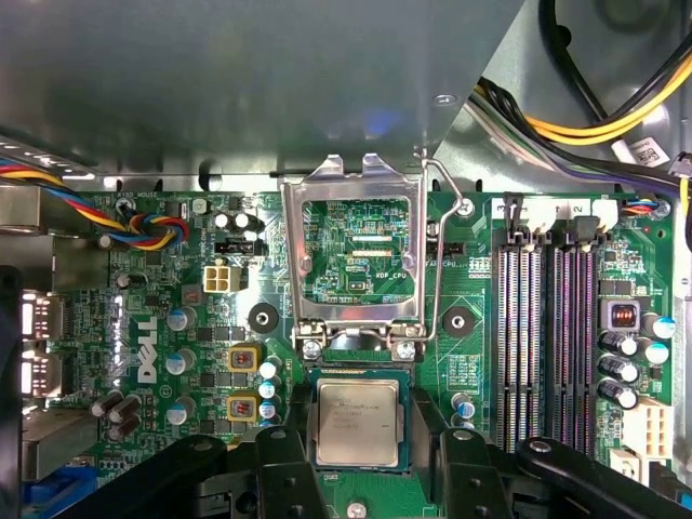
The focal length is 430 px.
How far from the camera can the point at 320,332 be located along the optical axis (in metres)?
0.16

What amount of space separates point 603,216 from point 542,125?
0.04m

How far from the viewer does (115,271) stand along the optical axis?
0.557 feet

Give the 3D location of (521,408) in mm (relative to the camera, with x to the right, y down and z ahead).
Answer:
(66, 52, 159)

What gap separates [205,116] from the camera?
108 mm

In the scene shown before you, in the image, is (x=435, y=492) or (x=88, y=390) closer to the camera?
(x=435, y=492)

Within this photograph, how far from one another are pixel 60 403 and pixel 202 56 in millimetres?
158

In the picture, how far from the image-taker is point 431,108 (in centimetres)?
10.1

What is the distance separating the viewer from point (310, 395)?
5.96 inches

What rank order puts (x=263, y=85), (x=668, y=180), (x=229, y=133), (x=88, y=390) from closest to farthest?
1. (x=263, y=85)
2. (x=229, y=133)
3. (x=668, y=180)
4. (x=88, y=390)

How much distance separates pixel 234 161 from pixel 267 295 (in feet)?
0.17

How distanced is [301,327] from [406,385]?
0.146ft

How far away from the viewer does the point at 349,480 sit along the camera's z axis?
164 mm

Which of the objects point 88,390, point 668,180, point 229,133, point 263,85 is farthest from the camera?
point 88,390

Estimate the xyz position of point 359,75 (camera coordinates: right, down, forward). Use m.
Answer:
(0.003, -0.038, 0.085)

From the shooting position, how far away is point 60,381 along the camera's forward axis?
0.17m

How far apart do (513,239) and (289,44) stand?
0.348 feet

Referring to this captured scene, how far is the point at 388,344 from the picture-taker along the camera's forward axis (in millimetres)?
160

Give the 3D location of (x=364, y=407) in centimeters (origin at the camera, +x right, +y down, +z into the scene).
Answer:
(0.8, 5.1, 15.6)

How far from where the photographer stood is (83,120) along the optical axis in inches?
4.42

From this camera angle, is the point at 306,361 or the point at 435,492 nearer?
the point at 435,492

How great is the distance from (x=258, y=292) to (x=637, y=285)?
0.472 feet

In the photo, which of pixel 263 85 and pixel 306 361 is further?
pixel 306 361
